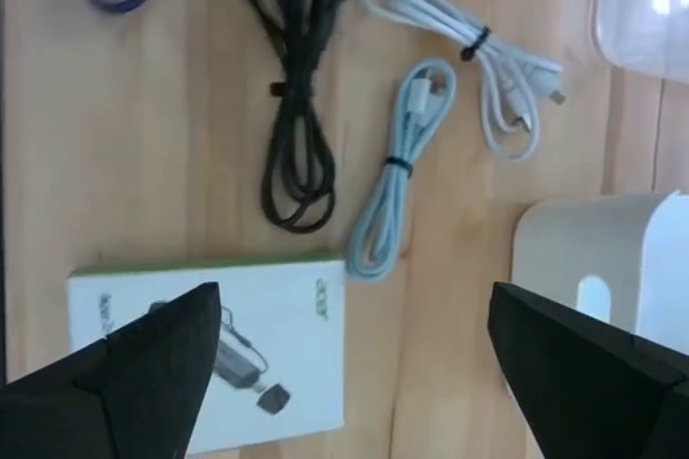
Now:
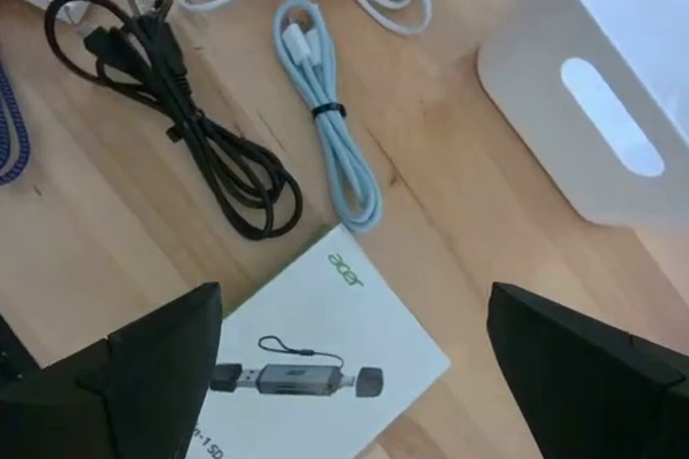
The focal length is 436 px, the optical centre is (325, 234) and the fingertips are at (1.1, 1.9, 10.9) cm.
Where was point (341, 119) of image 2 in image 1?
[405, 180]
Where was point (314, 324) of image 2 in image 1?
[267, 324]
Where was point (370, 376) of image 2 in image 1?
[278, 395]
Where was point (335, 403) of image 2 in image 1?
[234, 399]
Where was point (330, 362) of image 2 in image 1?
[257, 362]
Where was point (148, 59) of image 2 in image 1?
[309, 20]
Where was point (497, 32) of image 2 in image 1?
[554, 204]
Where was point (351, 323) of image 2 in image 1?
[296, 344]
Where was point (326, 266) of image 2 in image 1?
[310, 285]
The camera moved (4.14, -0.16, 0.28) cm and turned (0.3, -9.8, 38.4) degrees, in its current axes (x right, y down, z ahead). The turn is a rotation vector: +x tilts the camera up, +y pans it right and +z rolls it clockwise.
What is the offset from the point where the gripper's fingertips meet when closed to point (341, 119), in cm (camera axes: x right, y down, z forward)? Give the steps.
In image 1: (405, 180)
Lens distortion: small
Corrected for the turn = (405, 180) rotated by (-0.3, 9.8, -38.4) degrees = (426, 116)
Parallax in x = 426 - 341 = 85 px
Pixels from centre = 426 - 325 = 101 px
Depth = (focal length * move right - pixels from centre * move ahead) / parallax = (436 * 4.14 - 101 * 0.28) / 85 = (1805.04 - 28.28) / 85 = 1776.76 / 85 = 20.9 cm
Right of the camera = (x - centre x) * depth / focal length = (341 - 325) * 20.9 / 436 = 0.8 cm
Down from the camera = (y - centre y) * depth / focal length = (119 - 234) * 20.9 / 436 = -5.5 cm
From the fingertips = (right, down, depth) - fingertips = (0.8, -5.5, 20.9) - (1.1, 1.9, 10.9) = (-0.3, -7.4, 10.0) cm
Between the fingers? no
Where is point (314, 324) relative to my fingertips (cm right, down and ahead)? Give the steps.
In image 1: (267, 324)
Lens distortion: small
Corrected for the turn = (267, 324) rotated by (-0.3, 9.8, -38.4) degrees = (406, 319)
Parallax in x = 406 - 314 = 92 px
Pixels from centre = 406 - 325 = 81 px
Depth = (focal length * move right - pixels from centre * move ahead) / parallax = (436 * 4.14 - 81 * 0.28) / 92 = (1805.04 - 22.68) / 92 = 1782.36 / 92 = 19.4 cm
Right of the camera = (x - centre x) * depth / focal length = (314 - 325) * 19.4 / 436 = -0.5 cm
Down from the camera = (y - centre y) * depth / focal length = (324 - 234) * 19.4 / 436 = 4.0 cm
From the fingertips = (right, down, depth) - fingertips = (-0.5, 4.0, 19.4) - (1.1, 1.9, 10.9) = (-1.6, 2.1, 8.5) cm
Between the fingers? no
